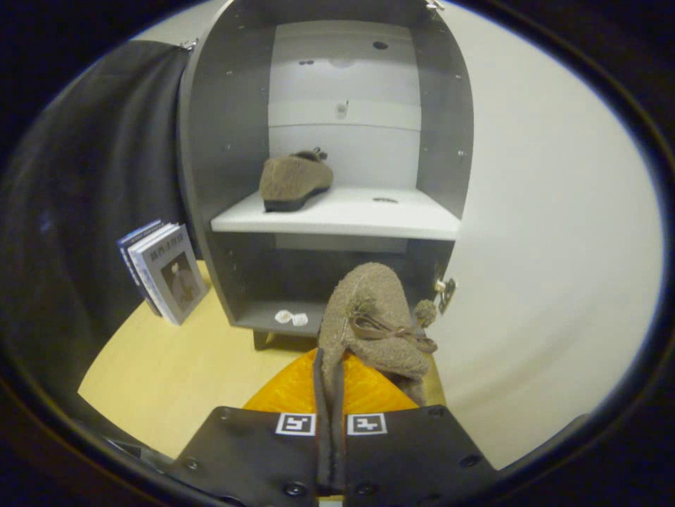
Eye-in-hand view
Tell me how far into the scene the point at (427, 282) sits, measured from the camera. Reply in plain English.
38.5 centimeters.
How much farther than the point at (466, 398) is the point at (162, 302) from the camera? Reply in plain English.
My estimate is 21.9 centimeters.
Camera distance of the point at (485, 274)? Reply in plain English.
It's 21.0 centimeters away.
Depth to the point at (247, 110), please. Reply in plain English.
The point at (247, 110) sits about 31.7 centimeters away.
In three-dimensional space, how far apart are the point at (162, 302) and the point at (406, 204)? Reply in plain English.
It's about 56.7 centimeters.
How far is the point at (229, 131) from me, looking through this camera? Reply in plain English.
28.2 centimeters.
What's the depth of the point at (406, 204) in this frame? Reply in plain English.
Depth: 36.0 centimeters.
